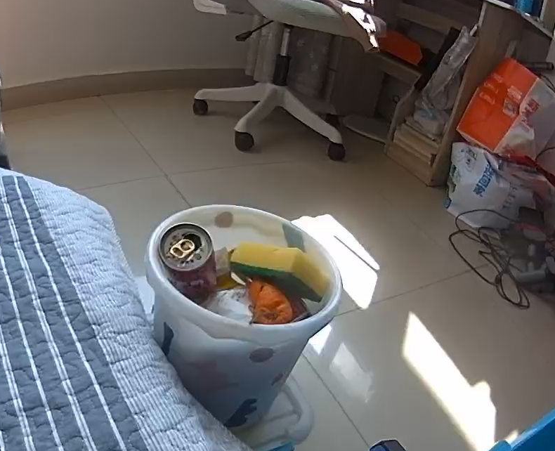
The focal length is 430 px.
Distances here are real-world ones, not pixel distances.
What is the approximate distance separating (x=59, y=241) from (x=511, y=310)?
103.1 cm

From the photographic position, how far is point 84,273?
383 millimetres

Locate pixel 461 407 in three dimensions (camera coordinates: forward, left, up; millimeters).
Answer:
(694, -353, -307)

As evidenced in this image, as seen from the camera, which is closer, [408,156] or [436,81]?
[436,81]

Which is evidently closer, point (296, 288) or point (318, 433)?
point (296, 288)

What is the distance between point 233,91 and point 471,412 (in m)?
1.274

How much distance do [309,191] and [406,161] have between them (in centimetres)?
51.8

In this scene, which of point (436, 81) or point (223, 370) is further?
point (436, 81)

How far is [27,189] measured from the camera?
1.597ft

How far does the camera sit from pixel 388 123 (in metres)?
1.899

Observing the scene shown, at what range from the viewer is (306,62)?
1.704 metres

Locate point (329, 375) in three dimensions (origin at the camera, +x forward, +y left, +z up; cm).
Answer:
(68.6, -9.1, -24.3)

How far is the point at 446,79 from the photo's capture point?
4.233ft

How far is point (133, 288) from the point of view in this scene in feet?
1.347

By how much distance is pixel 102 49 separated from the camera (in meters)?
1.532

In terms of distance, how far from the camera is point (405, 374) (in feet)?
2.393

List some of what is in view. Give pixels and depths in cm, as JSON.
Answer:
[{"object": "office chair", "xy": [276, 18], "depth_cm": 113.9}, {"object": "orange scrap", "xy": [269, 306], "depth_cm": 37.0}, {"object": "white bin", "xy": [234, 362], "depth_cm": 35.1}, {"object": "drink can", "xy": [188, 260], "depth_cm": 36.7}]

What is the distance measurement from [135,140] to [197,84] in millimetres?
662
